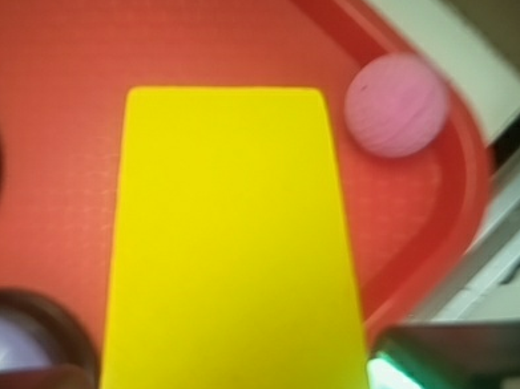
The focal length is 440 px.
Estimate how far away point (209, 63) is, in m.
0.201
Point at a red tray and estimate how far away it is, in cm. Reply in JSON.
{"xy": [43, 15], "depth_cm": 20.3}
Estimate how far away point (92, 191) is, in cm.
19.7
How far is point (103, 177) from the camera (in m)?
0.197
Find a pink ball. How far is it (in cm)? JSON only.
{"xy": [396, 97], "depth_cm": 16.9}
